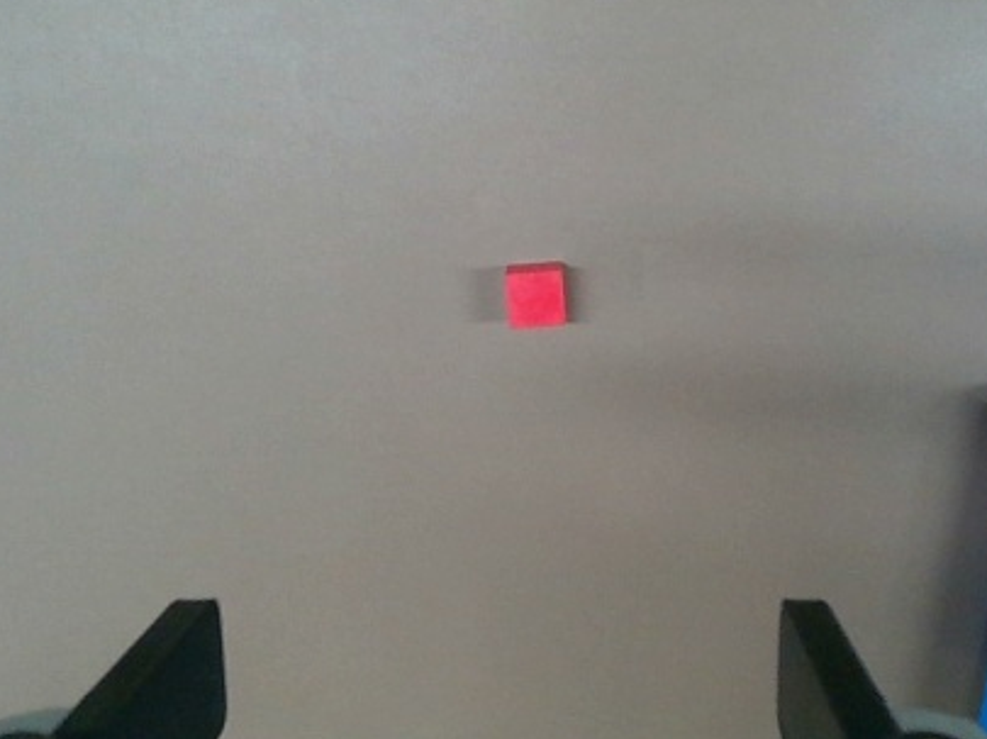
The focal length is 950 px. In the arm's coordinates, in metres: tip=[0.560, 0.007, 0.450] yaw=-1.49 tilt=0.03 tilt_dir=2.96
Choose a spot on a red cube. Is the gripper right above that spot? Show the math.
Red cube: pixel (537, 284)
Spot straight below the gripper: (551, 329)
Gap right in the picture ~ -0.008 m
Gap up in the picture ~ 0.028 m
Picture right, in the arm's axes = (cos(yaw), sin(yaw)) = (cos(-1.49), sin(-1.49)) = (0.081, -0.997)
Picture up, in the arm's axes = (-sin(yaw), cos(yaw)) = (0.997, 0.081)
Move = gap right * picture right + gap up * picture up = -0.008 * (0.081, -0.997) + 0.028 * (0.997, 0.081) = (0.027, 0.010) m
New position = tip + move = (0.560, 0.007) + (0.027, 0.010) = (0.587, 0.017) m
Distance to move = sqrt(0.027**2 + 0.010**2) = 0.029 m
Lined up (within 0.02 m)? 0.029 >= 0.02, so no
